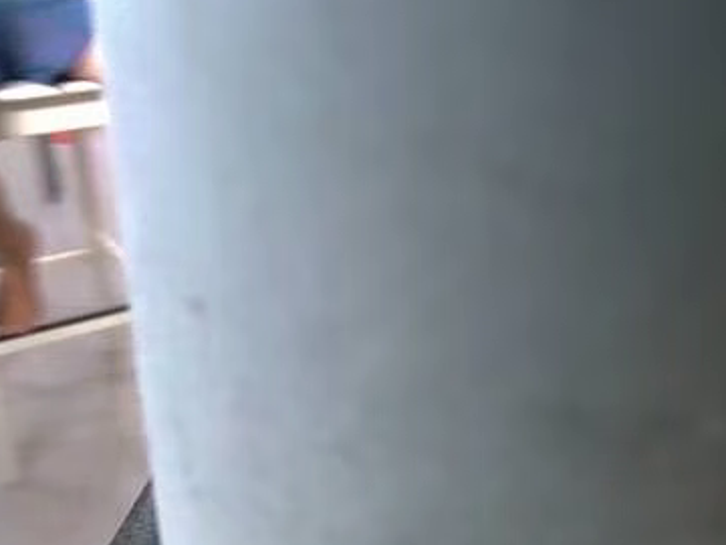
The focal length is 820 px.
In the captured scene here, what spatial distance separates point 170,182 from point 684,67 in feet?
0.092

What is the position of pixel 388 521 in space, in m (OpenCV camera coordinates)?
(0.002, 0.015, 0.048)

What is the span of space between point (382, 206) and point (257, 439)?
0.017 metres

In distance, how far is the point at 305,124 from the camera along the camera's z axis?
42 mm

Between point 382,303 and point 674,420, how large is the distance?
0.060ft

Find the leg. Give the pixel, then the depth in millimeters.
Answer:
(543,303), 43 millimeters

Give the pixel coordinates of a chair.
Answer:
[43, 118]

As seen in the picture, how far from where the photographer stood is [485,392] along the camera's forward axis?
45 mm

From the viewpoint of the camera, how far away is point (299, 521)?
0.164 ft

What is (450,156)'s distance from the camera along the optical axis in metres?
0.041

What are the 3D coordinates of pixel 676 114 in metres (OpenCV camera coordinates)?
(0.015, -0.008, 0.041)

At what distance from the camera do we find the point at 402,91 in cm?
4.0

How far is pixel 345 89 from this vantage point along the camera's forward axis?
0.041m

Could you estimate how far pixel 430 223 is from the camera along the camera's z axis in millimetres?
42

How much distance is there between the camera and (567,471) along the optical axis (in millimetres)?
47
